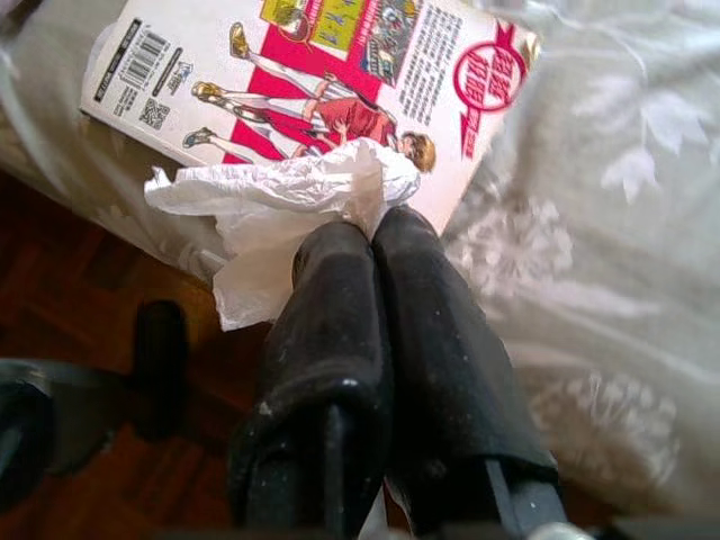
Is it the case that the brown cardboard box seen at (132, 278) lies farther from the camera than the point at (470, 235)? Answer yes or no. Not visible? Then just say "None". None
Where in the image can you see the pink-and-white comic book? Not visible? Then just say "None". (339, 66)
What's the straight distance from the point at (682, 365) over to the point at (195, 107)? approx 0.306 m
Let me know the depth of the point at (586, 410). It's roughly 0.260 m from the lens.
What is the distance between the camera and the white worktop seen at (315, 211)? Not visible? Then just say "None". None
